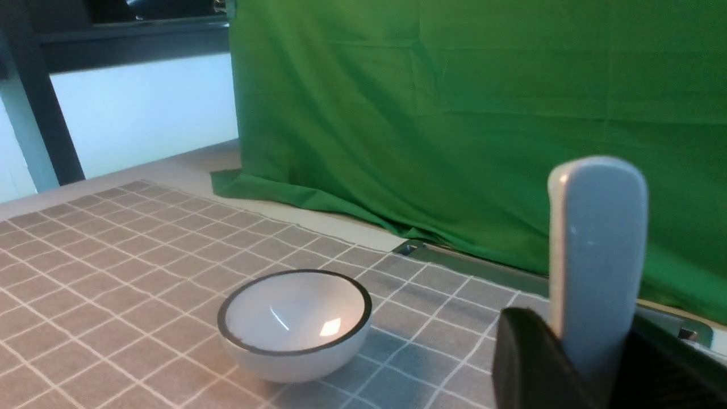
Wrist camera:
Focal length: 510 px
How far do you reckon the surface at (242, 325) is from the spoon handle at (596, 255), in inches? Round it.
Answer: 13
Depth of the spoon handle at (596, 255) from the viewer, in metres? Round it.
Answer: 0.09
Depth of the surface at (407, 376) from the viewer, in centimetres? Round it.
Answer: 39
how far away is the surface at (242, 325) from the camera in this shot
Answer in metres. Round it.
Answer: 0.38
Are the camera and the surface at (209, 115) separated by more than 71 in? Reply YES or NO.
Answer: NO
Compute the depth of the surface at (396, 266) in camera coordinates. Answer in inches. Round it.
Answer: 21
